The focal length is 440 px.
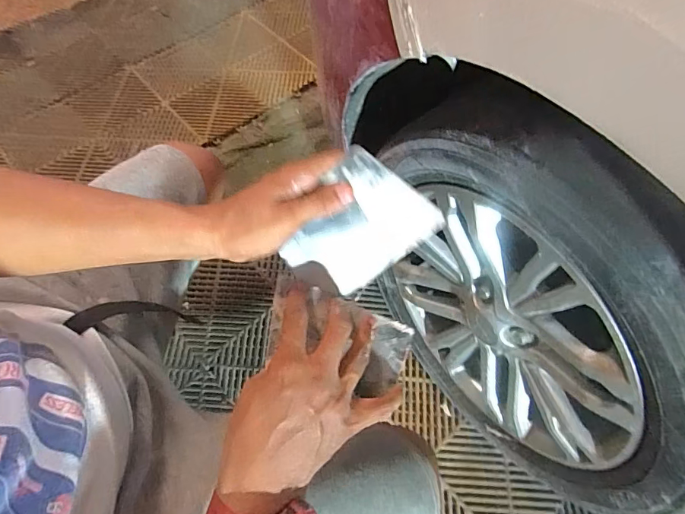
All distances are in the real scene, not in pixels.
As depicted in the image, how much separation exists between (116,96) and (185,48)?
0.250m

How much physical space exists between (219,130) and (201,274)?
441 mm

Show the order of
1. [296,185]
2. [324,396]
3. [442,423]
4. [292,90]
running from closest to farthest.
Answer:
[324,396]
[296,185]
[442,423]
[292,90]

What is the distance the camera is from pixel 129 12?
137.8 centimetres

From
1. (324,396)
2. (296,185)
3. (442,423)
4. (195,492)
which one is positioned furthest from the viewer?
(442,423)

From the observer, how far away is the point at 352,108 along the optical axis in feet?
2.027

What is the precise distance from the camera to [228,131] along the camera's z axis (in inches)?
45.09

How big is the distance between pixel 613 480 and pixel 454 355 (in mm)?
261

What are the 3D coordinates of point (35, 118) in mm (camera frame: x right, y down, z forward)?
(-815, -366, 1172)

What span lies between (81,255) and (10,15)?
1.491 m

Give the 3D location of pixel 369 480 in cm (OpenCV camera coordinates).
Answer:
(2.6, 22.3, 43.9)

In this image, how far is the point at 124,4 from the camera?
139.3 cm

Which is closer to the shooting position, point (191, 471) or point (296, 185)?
point (296, 185)

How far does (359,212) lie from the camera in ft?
1.312

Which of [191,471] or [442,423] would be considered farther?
[442,423]

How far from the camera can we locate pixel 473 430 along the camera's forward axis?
2.582ft

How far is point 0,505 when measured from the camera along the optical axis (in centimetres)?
26.6

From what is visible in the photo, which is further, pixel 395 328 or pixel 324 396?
pixel 395 328

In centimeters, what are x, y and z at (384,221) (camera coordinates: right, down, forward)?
(3.8, -3.2, 40.3)

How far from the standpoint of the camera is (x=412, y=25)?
388 mm

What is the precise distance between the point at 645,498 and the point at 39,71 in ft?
5.292

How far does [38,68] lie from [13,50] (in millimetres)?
130

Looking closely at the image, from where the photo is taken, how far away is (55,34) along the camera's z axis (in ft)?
4.309
